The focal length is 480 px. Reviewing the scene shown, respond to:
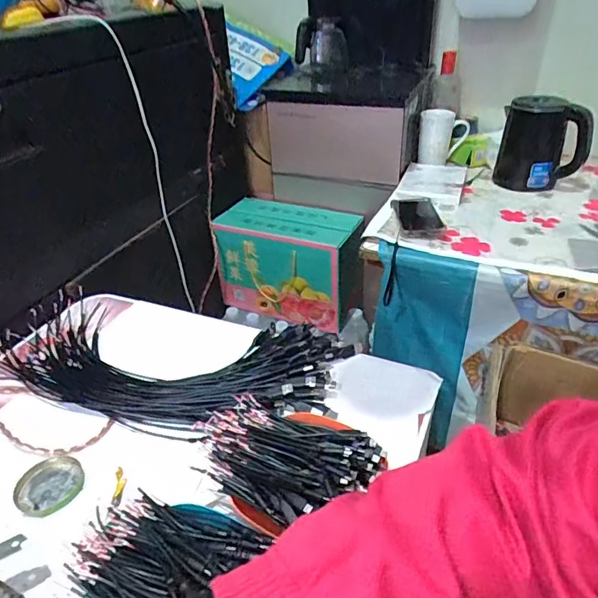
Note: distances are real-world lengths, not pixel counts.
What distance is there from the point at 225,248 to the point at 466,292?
55.4cm

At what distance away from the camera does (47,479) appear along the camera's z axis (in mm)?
511

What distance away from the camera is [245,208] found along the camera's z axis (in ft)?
3.718

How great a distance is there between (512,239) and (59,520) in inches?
31.00

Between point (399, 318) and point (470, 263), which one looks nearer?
point (470, 263)

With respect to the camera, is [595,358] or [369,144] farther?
[369,144]

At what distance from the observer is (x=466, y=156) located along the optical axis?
3.803 ft

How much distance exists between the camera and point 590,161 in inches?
44.40

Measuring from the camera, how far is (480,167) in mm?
1117

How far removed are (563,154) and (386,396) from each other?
808mm

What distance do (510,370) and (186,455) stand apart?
0.577m

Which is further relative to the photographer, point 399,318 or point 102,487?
point 399,318

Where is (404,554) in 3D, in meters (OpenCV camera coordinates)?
(0.059, 0.143, 0.267)

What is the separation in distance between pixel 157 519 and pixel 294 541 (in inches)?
7.50

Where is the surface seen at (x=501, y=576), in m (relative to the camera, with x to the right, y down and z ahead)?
(0.120, 0.164, 0.283)

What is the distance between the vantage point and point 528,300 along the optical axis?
76.2 centimetres

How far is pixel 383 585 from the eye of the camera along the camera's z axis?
258 millimetres

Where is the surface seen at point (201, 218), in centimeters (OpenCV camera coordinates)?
(-21.9, -18.2, 107.4)

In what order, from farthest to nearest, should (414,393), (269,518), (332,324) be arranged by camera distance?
(332,324) > (414,393) > (269,518)

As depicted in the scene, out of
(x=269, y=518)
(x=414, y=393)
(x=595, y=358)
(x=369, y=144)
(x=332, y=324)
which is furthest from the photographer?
(x=332, y=324)

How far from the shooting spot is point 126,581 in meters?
0.372

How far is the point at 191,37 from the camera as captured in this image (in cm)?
88.2

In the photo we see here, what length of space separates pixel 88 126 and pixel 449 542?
2.780ft
